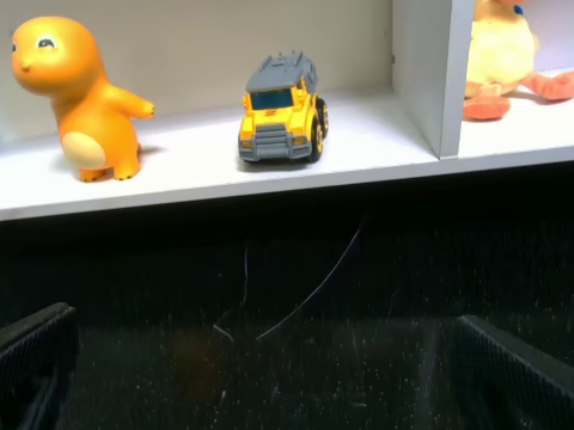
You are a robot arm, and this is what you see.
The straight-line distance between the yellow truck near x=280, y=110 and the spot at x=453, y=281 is 18.5cm.
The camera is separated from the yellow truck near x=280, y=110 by 28.8cm.
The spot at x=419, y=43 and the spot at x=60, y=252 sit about 41.4cm from each other.
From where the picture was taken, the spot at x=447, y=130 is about 27.8cm away.
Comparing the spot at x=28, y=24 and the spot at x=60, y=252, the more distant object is the spot at x=60, y=252.
